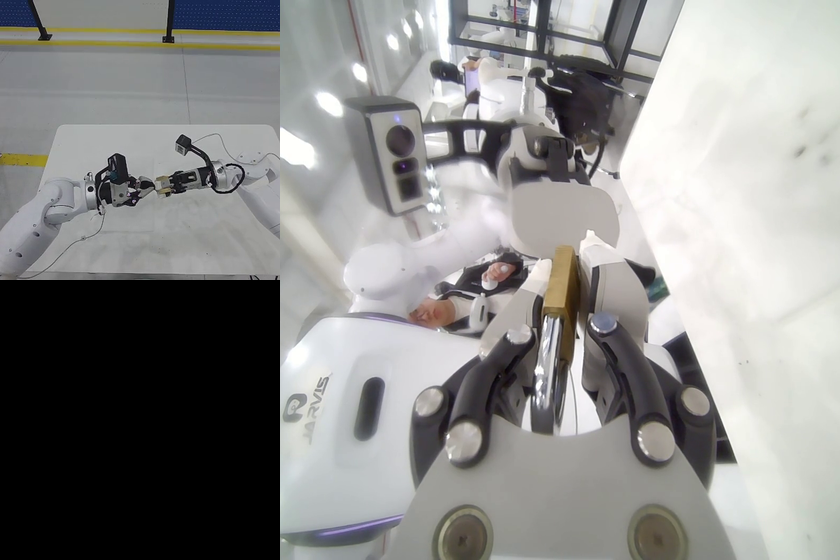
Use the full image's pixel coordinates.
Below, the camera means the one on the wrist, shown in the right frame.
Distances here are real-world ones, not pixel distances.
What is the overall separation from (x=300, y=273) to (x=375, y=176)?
4972 millimetres

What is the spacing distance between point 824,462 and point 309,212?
511.2cm

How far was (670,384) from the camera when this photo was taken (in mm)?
77

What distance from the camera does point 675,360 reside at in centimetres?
73.9

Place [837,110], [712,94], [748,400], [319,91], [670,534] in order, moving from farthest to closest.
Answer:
[319,91] > [712,94] > [748,400] > [837,110] > [670,534]

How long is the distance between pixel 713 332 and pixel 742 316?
47mm

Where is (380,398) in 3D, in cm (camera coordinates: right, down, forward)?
(-21.7, 14.3, 30.9)

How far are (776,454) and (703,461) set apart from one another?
0.849 ft

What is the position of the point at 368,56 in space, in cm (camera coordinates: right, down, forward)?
(-304.2, -352.2, 368.4)

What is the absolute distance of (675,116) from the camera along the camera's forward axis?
0.365 metres

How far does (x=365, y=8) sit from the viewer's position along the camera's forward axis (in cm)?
326.1

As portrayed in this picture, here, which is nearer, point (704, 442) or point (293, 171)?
point (704, 442)

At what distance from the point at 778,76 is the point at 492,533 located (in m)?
0.361

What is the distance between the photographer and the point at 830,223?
0.588ft

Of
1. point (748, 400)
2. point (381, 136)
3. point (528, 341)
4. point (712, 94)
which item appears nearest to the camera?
point (528, 341)

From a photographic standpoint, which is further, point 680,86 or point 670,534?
point 680,86

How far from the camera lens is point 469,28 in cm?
99.0

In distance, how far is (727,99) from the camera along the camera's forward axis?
269 mm

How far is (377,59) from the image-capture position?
385.1cm

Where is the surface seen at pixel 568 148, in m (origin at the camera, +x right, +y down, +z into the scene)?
(0.005, -0.080, 0.152)

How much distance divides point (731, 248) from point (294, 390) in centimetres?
52.5

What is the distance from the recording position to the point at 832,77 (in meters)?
0.166

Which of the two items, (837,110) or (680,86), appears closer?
(837,110)
